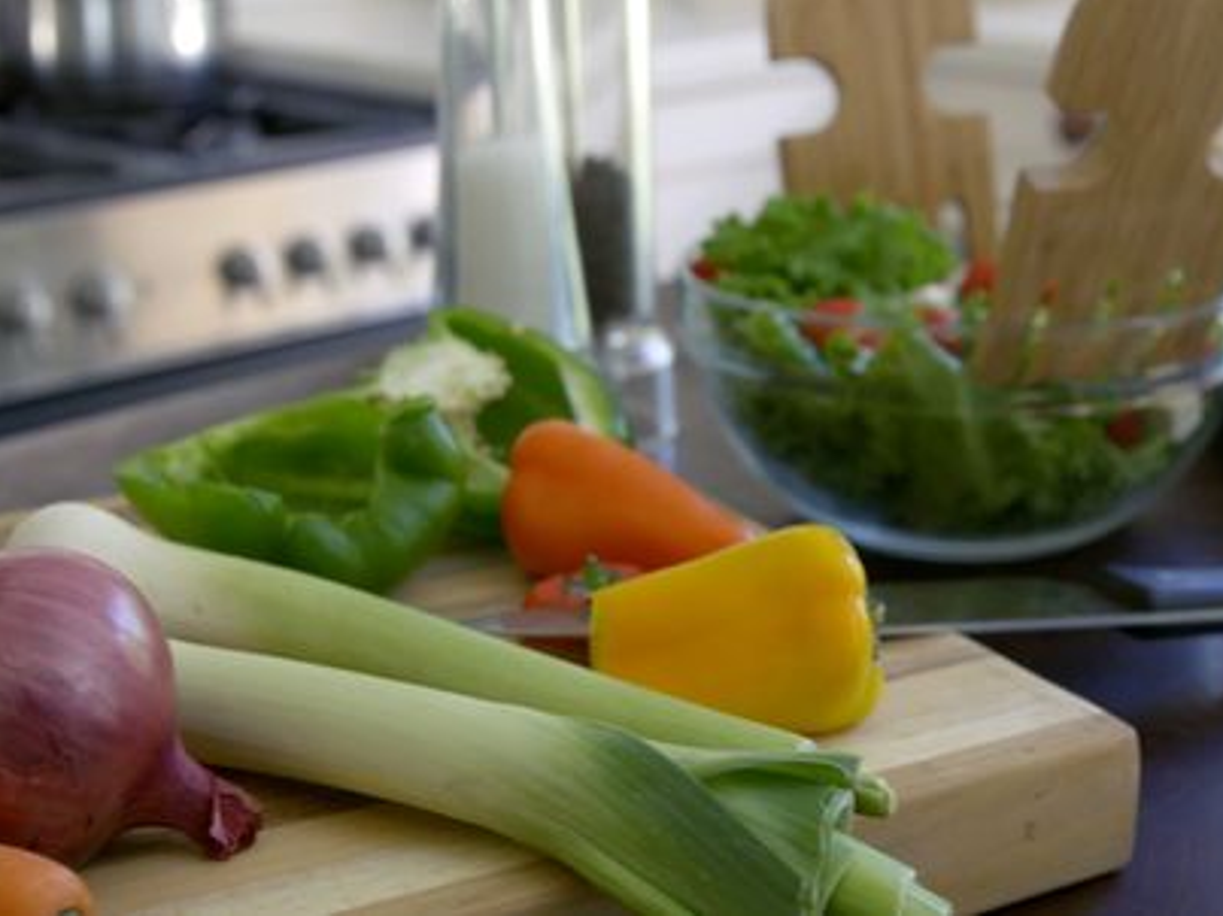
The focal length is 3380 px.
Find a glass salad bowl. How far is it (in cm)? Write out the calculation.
Pixel: (957, 429)
Endpoints: (714, 404), (1218, 417)
Span in the image = √((1218 - 714)² + (417 - 404)²) = 504 px
True span ≈ 17.8 cm
Depth = focal length × true span / span in the image = 3380 × 17.8 / 504 = 119.4 cm
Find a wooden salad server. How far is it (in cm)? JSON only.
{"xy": [1148, 150], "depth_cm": 117.2}
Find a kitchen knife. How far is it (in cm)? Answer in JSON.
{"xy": [1124, 596], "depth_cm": 113.5}
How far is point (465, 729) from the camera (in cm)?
96.7
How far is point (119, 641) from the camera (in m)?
0.93
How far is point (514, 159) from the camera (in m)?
1.33
